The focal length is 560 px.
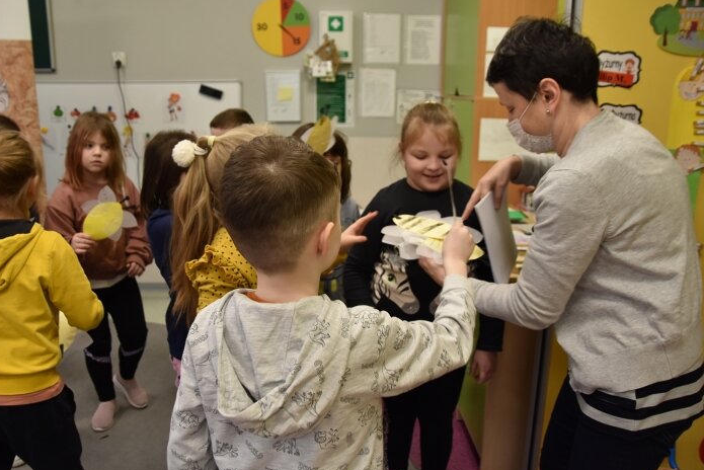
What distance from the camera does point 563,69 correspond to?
117 cm

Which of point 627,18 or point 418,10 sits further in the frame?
point 418,10

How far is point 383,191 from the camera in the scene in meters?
1.75

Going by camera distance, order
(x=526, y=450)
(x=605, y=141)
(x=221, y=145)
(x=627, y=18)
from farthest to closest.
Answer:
(x=526, y=450) → (x=627, y=18) → (x=221, y=145) → (x=605, y=141)

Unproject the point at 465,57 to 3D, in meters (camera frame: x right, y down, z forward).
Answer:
(0.64, -1.00, 3.19)

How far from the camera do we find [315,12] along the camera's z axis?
3618mm

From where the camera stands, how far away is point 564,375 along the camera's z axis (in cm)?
186

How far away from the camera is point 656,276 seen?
1139 millimetres

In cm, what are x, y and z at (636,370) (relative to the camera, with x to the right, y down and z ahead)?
(58, 27, 116)

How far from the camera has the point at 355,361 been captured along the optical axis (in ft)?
3.00

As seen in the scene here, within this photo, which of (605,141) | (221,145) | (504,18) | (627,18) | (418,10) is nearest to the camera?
(605,141)

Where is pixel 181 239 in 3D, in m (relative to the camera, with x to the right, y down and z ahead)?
(-0.44, 0.01, 1.44)

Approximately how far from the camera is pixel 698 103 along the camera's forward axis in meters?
1.68

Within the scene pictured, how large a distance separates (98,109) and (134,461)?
241 cm

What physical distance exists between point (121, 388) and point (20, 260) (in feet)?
5.21

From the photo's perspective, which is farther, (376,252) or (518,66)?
(376,252)

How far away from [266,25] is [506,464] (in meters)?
2.91

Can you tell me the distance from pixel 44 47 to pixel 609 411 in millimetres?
3884

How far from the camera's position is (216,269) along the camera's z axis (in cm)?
132

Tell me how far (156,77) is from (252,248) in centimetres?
319

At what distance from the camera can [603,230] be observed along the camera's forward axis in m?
1.12

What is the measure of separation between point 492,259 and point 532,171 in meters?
0.35
